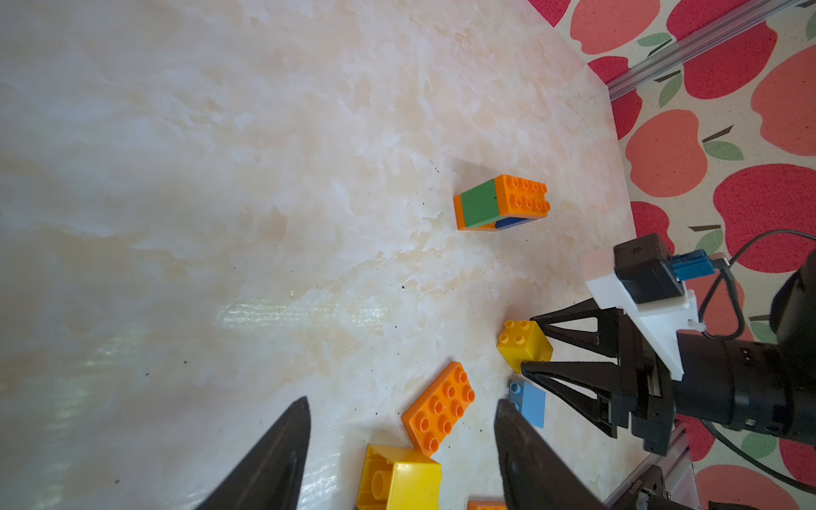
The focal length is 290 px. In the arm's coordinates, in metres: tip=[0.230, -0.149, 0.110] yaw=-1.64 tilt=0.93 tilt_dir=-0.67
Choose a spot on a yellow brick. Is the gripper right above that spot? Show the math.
Yellow brick: at (522, 344)
Spot straight below the gripper: (303, 374)
Gap right in the picture ≈ 0.191 m
Gap up in the picture ≈ 0.010 m
Picture right, in the arm's axes = (cos(yaw), sin(yaw)) = (cos(-1.64), sin(-1.64)) = (-0.069, -0.998)
Picture up, in the arm's axes = (-sin(yaw), cos(yaw)) = (0.998, -0.069)
Move = gap right · picture right + gap up · picture up = 0.191 · (-0.069, -0.998) + 0.010 · (0.998, -0.069) = (-0.003, -0.191) m
New position = tip + move = (0.230, -0.149) + (-0.003, -0.191) = (0.227, -0.340) m
Length of the move = √((-0.003)² + (-0.191)²) = 0.191 m
Lined up (within 0.02 m)? 0.191 ≥ 0.02, so no
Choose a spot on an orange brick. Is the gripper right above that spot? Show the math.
Orange brick: at (434, 413)
Spot straight below the gripper: (303, 374)
Gap right in the picture ≈ 0.094 m
Gap up in the picture ≈ -0.032 m
Picture right, in the arm's axes = (cos(yaw), sin(yaw)) = (cos(-1.64), sin(-1.64)) = (-0.069, -0.998)
Picture up, in the arm's axes = (-sin(yaw), cos(yaw)) = (0.998, -0.069)
Move = gap right · picture right + gap up · picture up = 0.094 · (-0.069, -0.998) + (-0.032) · (0.998, -0.069) = (-0.038, -0.092) m
New position = tip + move = (0.230, -0.149) + (-0.038, -0.092) = (0.192, -0.241) m
Length of the move = √((-0.038)² + (-0.092)²) = 0.100 m
Lined up (within 0.02 m)? 0.100 ≥ 0.02, so no
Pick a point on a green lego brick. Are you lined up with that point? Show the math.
Green lego brick: at (480, 204)
Spot straight below the gripper: (303, 374)
Gap right in the picture ≈ 0.138 m
Gap up in the picture ≈ 0.125 m
Picture right, in the arm's axes = (cos(yaw), sin(yaw)) = (cos(-1.64), sin(-1.64)) = (-0.069, -0.998)
Picture up, in the arm's axes = (-sin(yaw), cos(yaw)) = (0.998, -0.069)
Move = gap right · picture right + gap up · picture up = 0.138 · (-0.069, -0.998) + 0.125 · (0.998, -0.069) = (0.115, -0.146) m
New position = tip + move = (0.230, -0.149) + (0.115, -0.146) = (0.345, -0.295) m
Length of the move = √(0.115² + (-0.146)²) = 0.186 m
Lined up (within 0.02 m)? 0.186 ≥ 0.02, so no
